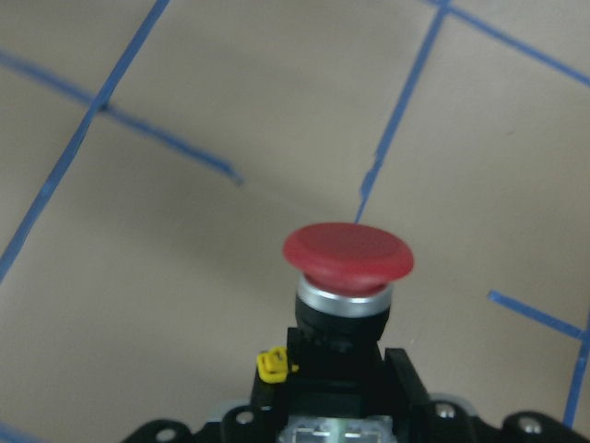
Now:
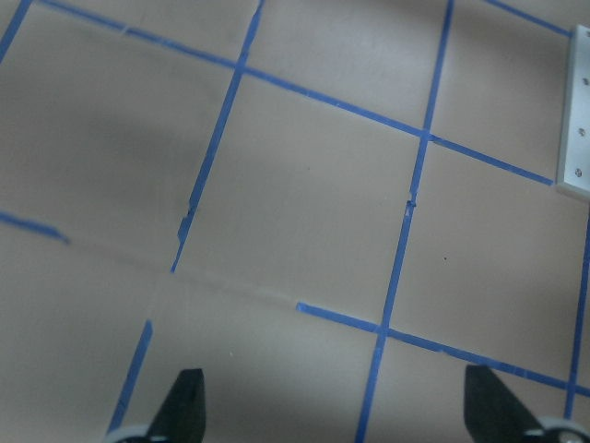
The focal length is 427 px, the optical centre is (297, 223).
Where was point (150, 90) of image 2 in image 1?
[339, 23]
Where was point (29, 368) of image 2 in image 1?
[189, 319]
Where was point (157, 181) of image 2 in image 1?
[341, 125]
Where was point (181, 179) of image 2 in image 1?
[367, 126]
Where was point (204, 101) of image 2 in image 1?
[397, 42]
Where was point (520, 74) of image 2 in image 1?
out of view
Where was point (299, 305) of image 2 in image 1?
[493, 290]
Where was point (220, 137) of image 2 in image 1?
[413, 83]
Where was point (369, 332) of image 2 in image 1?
[573, 335]
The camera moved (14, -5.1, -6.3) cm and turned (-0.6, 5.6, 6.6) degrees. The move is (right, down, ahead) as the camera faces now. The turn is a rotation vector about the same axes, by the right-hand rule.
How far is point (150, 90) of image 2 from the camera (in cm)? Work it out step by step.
Same point in image 1: (339, 23)
Lens distortion: small
Corrected for the turn = (339, 23) rotated by (0.6, -5.6, -6.6) degrees = (274, 17)
Shift in x = 274 − 150 = 124 px
Pixels from centre = 274 − 297 = -23 px
Depth = (focal length × move right − pixels from centre × move ahead) / shift = (427 × 14 − (-23) × (-6.3)) / 124 = (5978 − 144.9) / 124 = 5833.1 / 124 = 47.0 cm
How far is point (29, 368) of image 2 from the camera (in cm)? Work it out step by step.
Same point in image 1: (189, 319)
Lens distortion: small
Corrected for the turn = (189, 319) rotated by (0.6, -5.6, -6.6) degrees = (156, 332)
Shift in x = 156 − 29 = 127 px
Pixels from centre = 156 − 297 = -141 px
Depth = (focal length × move right − pixels from centre × move ahead) / shift = (427 × 14 − (-141) × (-6.3)) / 127 = (5978 − 888.3) / 127 = 5089.7 / 127 = 40.1 cm
